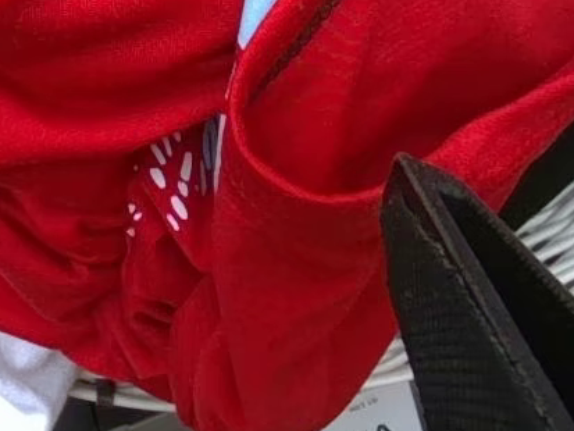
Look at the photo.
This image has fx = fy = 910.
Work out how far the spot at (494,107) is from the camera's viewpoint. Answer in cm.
around 19.6 centimeters
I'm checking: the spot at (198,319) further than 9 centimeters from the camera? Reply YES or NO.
YES
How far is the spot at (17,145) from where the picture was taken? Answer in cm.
around 17.2 centimeters
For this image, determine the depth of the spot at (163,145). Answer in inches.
around 7.5 inches
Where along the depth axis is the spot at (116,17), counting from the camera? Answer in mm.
around 156 millimeters
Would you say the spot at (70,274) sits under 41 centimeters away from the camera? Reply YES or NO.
YES
